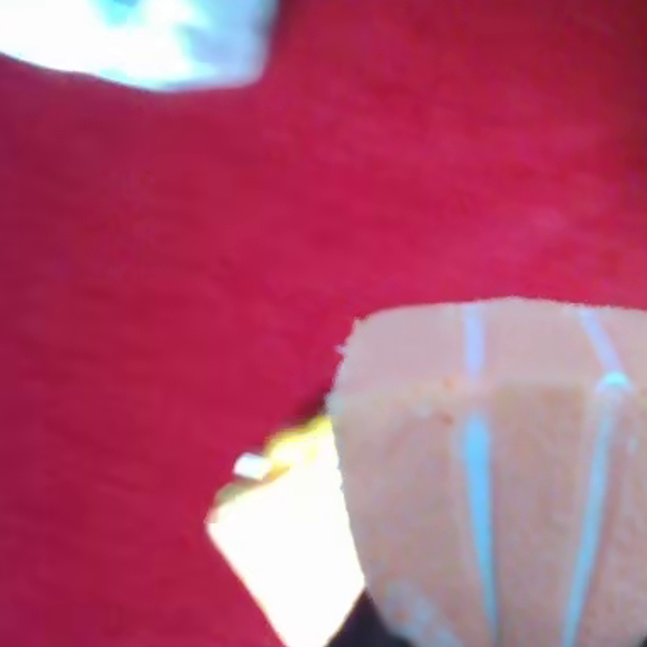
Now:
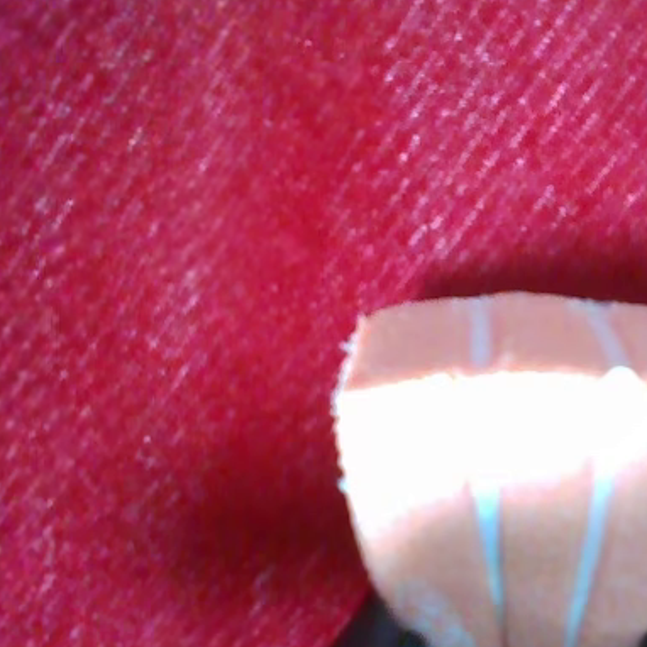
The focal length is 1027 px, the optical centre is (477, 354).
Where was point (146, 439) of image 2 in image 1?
out of view
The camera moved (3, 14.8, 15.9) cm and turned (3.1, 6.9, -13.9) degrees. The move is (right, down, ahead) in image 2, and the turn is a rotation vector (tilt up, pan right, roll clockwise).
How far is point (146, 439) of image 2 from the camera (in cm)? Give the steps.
Match in image 1: out of view, so can't triangulate
Depth by eye ≈ 13.0 cm
